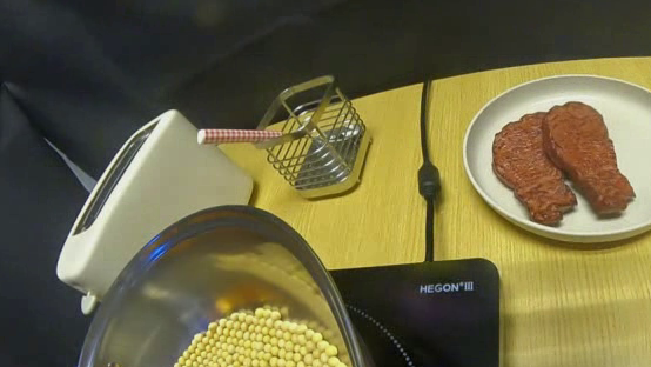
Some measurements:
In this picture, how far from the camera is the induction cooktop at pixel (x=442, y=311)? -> 20 centimetres
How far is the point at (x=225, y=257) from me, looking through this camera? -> 23 centimetres
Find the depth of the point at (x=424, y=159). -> 35 centimetres
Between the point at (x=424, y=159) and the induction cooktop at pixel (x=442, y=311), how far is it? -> 19 centimetres
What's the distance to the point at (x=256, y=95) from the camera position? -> 56 centimetres
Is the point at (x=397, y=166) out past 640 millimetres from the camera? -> No
